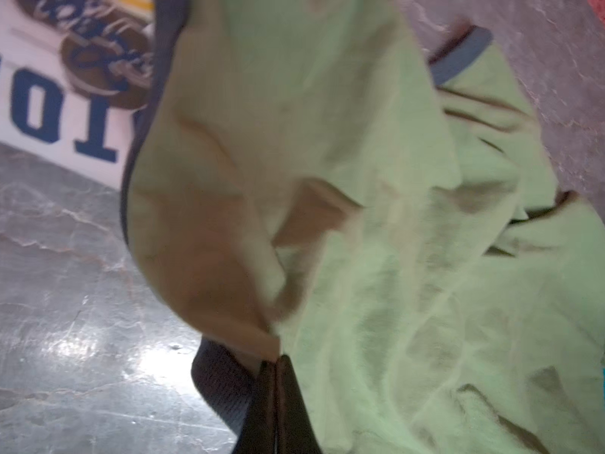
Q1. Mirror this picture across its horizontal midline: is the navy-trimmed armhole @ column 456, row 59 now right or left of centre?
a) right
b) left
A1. a)

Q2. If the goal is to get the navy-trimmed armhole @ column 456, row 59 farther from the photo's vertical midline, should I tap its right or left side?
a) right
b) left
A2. b)

